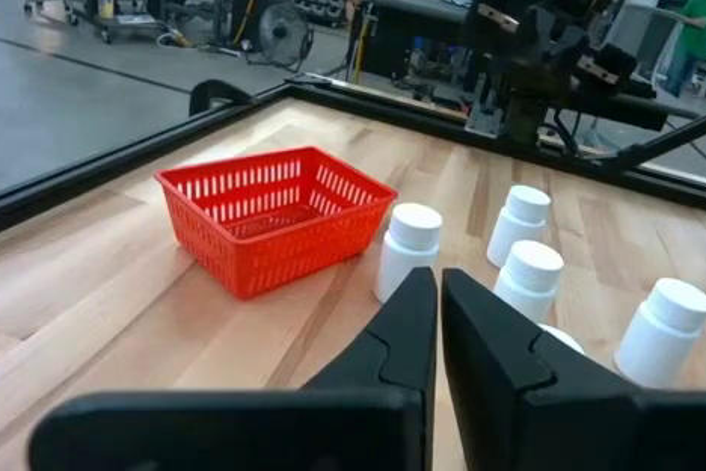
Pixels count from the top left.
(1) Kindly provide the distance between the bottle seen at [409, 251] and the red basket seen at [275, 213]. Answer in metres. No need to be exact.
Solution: Approx. 0.20 metres
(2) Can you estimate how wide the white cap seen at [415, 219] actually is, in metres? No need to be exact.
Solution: Approx. 0.04 metres
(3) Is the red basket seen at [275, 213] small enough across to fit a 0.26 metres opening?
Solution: Yes
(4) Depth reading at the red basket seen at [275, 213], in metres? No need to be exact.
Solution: Approx. 0.50 metres
